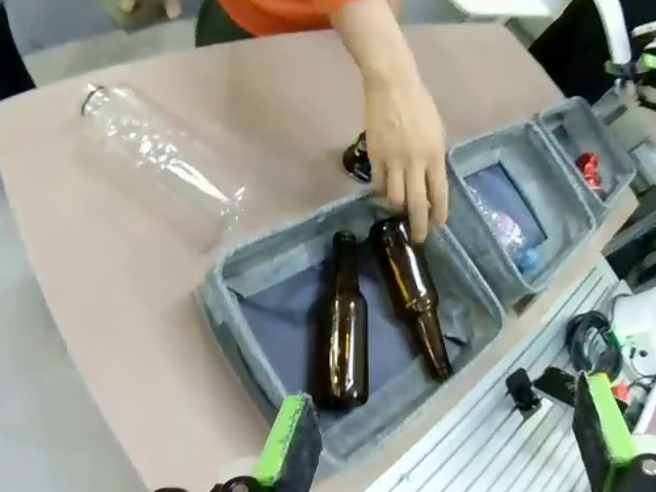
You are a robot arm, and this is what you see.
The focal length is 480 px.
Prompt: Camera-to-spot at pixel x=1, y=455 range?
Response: Its depth is about 88.1 centimeters.

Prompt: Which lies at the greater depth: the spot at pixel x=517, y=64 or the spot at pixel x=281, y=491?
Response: The spot at pixel x=517, y=64, I'd say.

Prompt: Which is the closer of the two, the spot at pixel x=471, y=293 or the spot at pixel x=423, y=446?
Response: That's the spot at pixel x=471, y=293.

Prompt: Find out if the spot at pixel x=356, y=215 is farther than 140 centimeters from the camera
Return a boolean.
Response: false

